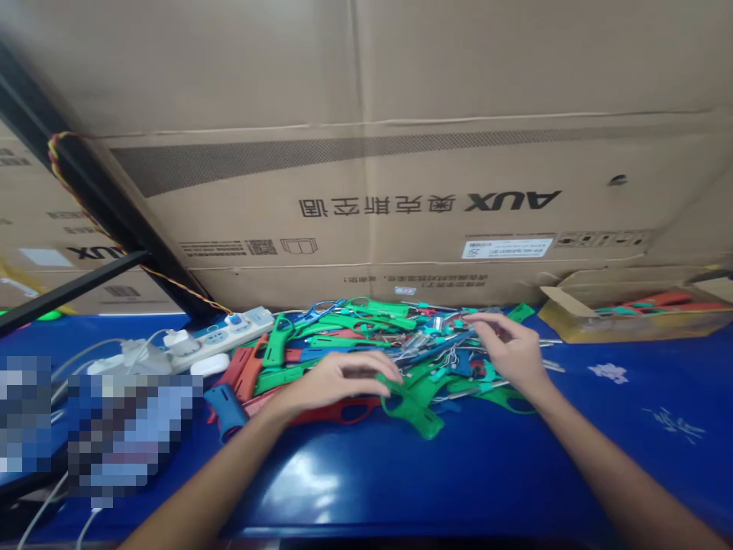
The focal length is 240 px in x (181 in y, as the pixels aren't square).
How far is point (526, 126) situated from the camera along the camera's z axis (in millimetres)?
289

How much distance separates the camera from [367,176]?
13.42 inches

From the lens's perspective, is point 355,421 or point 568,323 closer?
point 355,421

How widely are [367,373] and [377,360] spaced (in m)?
0.054

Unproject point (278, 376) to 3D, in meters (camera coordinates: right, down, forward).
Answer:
(-0.146, 0.224, 0.412)

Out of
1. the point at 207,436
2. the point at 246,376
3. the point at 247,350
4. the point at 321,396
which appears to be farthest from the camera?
the point at 247,350

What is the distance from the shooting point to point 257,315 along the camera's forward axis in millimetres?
525

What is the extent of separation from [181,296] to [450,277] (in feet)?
1.808

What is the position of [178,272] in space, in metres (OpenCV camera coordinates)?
(-0.365, -0.005, 0.484)

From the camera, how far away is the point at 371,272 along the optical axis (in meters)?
0.482

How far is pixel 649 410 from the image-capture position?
35.3 centimetres

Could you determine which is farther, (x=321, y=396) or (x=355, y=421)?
(x=355, y=421)

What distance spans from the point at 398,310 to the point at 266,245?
0.998ft

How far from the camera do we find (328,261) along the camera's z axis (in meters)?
0.460

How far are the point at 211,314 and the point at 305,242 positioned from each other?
33.4 cm

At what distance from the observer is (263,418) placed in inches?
10.98

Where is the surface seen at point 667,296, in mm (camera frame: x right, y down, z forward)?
(628, 59, 503)

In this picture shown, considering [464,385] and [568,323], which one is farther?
[568,323]

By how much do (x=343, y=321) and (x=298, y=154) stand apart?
15.03 inches

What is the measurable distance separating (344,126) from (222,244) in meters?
0.314

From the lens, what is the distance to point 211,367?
0.434 m

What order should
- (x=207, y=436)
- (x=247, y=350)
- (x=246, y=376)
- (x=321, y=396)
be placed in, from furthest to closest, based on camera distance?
(x=247, y=350)
(x=246, y=376)
(x=207, y=436)
(x=321, y=396)

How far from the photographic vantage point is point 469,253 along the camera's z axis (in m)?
0.438
